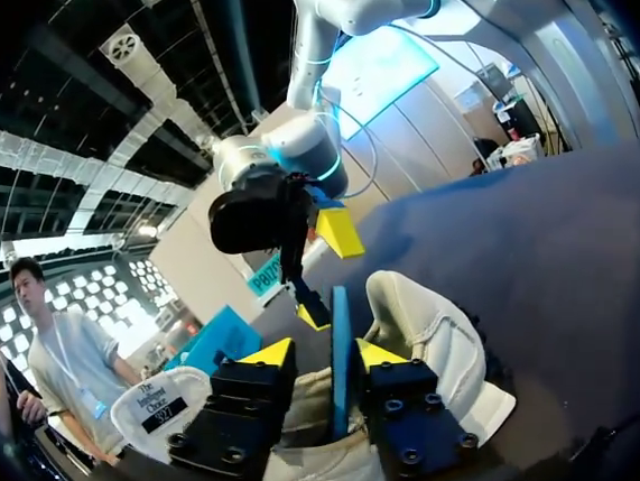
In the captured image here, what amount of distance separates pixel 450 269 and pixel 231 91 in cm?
630.2

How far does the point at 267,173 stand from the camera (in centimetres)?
30.2

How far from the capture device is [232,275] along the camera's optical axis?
2.334m

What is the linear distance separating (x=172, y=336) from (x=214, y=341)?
4166 mm

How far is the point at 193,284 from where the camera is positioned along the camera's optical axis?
2.321m

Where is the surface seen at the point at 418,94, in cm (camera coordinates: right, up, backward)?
(105.9, 160.1, -206.7)

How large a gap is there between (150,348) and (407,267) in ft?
23.518

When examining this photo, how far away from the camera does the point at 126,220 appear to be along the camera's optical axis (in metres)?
5.529

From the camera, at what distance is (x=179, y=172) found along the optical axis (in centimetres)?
583.5

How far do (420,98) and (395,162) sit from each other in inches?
33.94

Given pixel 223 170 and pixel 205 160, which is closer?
pixel 223 170

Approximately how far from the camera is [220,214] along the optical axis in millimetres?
226

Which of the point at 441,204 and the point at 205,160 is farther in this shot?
the point at 205,160

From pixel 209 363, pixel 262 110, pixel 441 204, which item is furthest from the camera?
pixel 262 110

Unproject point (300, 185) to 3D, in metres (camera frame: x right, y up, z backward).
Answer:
(-0.018, 0.052, -0.220)

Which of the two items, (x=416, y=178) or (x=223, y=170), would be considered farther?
(x=416, y=178)

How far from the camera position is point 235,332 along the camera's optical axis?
1.708 feet

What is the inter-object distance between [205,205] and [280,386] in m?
2.458

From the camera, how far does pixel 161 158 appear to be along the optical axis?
16.769 ft

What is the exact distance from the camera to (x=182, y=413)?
0.320ft

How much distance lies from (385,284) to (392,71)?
1975 mm

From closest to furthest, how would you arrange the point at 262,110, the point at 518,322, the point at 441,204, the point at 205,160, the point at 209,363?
the point at 518,322 < the point at 209,363 < the point at 441,204 < the point at 262,110 < the point at 205,160

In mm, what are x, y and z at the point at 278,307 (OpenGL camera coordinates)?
(-146, -234, -797)
